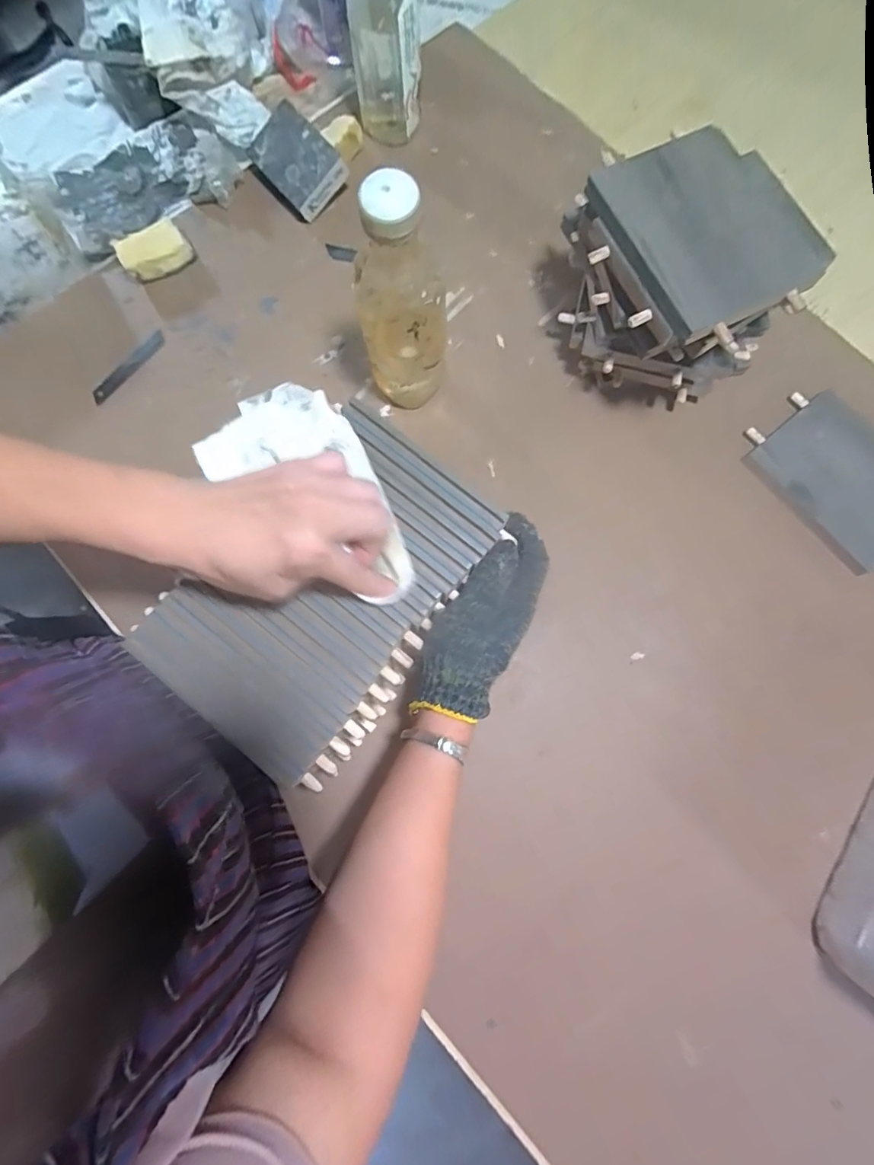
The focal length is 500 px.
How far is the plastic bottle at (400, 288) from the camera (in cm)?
40.9
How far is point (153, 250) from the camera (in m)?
0.502
